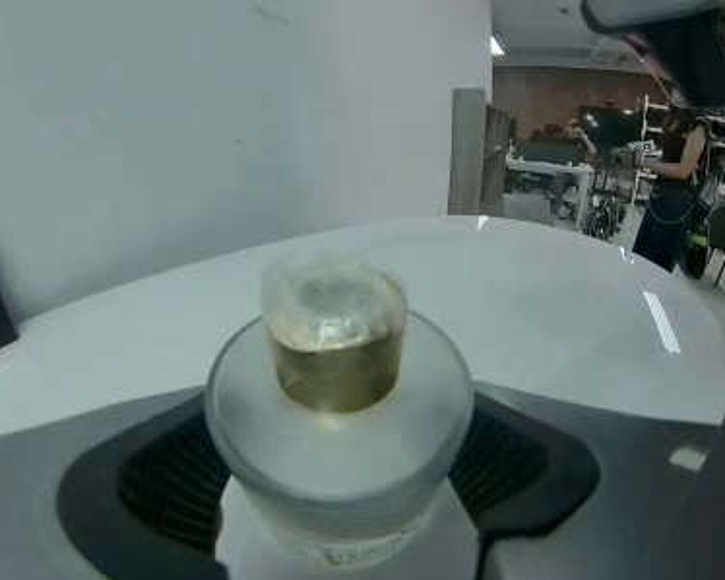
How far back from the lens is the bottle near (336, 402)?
8.2 cm
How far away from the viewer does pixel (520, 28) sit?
323.8 cm
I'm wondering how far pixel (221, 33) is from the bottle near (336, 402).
44.4 cm
